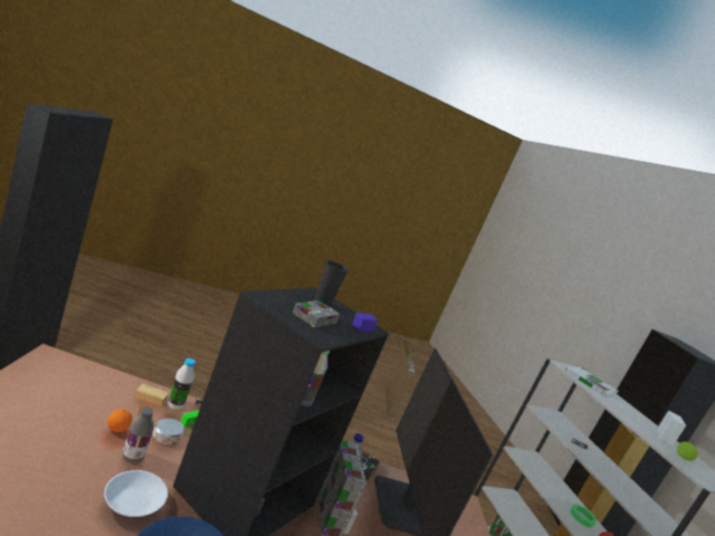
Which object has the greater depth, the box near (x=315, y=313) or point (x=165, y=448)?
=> point (x=165, y=448)
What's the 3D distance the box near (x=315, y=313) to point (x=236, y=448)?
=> 0.38 m
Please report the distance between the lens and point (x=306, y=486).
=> 1.43 m
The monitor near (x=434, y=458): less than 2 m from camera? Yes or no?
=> yes
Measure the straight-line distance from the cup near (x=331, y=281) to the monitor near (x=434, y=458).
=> 0.64 m
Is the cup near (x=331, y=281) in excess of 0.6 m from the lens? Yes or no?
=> yes
